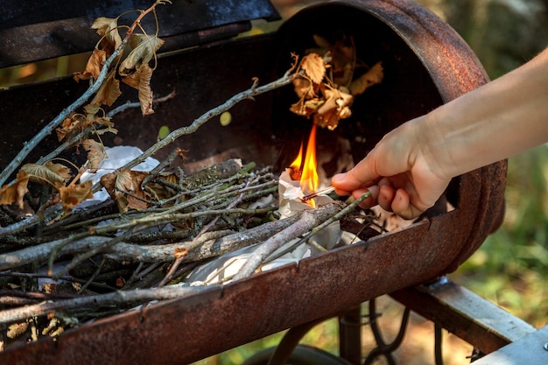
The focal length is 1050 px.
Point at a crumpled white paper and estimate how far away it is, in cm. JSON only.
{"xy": [299, 253], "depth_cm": 101.9}
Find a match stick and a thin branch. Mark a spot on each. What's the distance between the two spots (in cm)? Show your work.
Match stick: pixel (318, 193), depth: about 107.4 cm
Thin branch: pixel (210, 115), depth: about 106.5 cm
Gap in the image plane: about 13.5 cm
Depth gap = 107.4 - 106.5 = 0.9 cm
Straight-line distance = sqrt(gap in the image plane^2 + depth gap^2) = sqrt(13.5^2 + 0.9^2) = 13.5 cm
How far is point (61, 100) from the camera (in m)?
1.156
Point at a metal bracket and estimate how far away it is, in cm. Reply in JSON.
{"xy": [464, 315], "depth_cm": 112.6}
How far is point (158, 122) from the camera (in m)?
1.247
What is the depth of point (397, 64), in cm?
119.6
